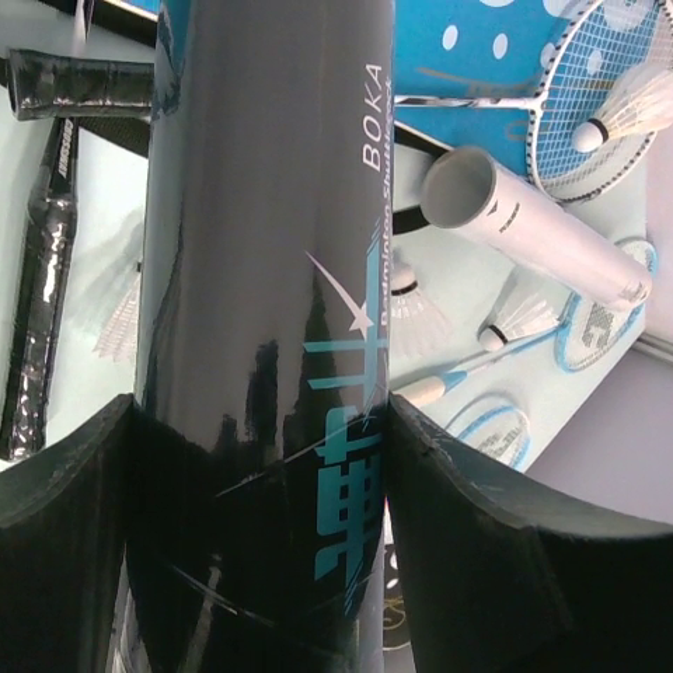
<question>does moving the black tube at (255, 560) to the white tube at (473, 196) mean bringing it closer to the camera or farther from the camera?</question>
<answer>Farther.</answer>
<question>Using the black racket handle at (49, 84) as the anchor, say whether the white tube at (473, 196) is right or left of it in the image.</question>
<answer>Right.</answer>
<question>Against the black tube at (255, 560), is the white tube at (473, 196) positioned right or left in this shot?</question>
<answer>Right.</answer>
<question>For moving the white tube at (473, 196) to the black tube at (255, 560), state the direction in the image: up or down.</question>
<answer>Down.</answer>
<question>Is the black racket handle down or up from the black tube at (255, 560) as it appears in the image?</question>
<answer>Up.</answer>
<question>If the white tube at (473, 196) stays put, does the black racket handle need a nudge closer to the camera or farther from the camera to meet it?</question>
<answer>Farther.</answer>
